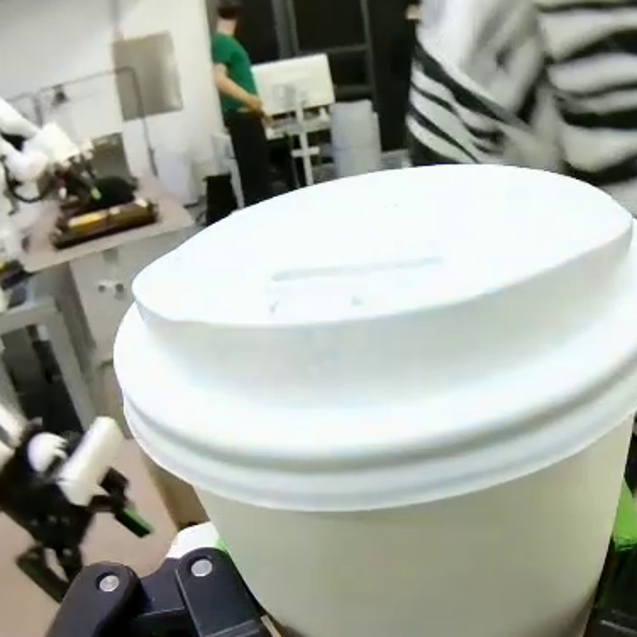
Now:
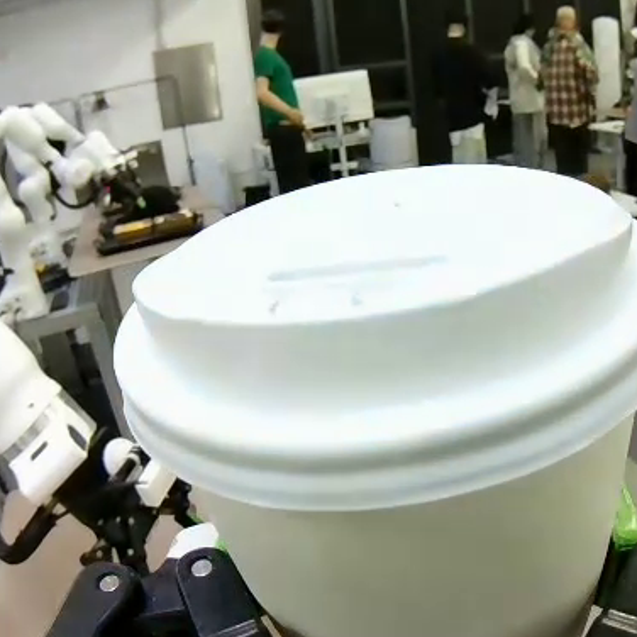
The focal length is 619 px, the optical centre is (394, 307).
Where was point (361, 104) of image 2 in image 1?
[321, 89]
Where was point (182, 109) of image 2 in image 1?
[141, 100]
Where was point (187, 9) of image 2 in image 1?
out of view
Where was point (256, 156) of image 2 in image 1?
[217, 145]
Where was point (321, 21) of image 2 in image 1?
[279, 7]
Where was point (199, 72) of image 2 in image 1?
[157, 61]
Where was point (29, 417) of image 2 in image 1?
out of view
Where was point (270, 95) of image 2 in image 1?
[228, 82]
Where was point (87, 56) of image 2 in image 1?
[45, 50]
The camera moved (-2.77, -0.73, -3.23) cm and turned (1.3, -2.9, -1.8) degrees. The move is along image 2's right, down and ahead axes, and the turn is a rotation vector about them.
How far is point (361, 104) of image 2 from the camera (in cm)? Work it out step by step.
In image 1: (321, 89)
Lens distortion: too large to triangulate
Estimated depth: about 501.8 cm
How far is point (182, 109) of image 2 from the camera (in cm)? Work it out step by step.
In image 1: (141, 100)
Lens distortion: too large to triangulate
Estimated depth: about 583.0 cm
